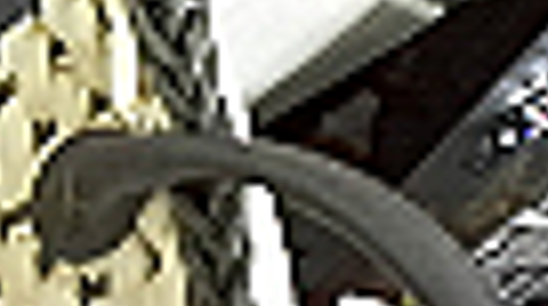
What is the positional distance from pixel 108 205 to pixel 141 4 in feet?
0.16

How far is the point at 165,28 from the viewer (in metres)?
0.16

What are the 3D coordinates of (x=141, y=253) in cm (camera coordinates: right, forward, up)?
(-2.6, 14.6, -2.0)

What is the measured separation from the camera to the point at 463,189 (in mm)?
249

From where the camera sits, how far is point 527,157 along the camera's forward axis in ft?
0.81

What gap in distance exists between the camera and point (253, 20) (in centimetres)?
23.2

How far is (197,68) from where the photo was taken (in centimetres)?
15.9

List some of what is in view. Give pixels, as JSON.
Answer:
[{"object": "basket", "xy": [52, 261]}]

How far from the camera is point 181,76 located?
15.9 centimetres

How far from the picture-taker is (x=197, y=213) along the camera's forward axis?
14.2cm

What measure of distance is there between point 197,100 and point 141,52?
1.7 centimetres

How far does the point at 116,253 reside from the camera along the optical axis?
15.2 cm

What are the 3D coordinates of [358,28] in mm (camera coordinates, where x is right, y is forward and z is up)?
(30, 249, 44)

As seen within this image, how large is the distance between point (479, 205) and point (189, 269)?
5.76 inches
